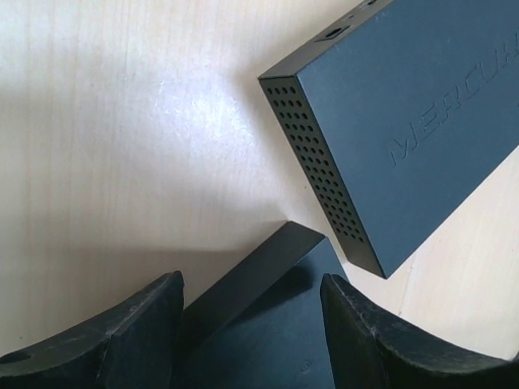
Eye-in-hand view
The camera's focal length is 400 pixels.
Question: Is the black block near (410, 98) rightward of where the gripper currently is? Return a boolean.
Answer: True

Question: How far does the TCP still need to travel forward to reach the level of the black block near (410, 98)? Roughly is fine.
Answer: Approximately 0.06 m.

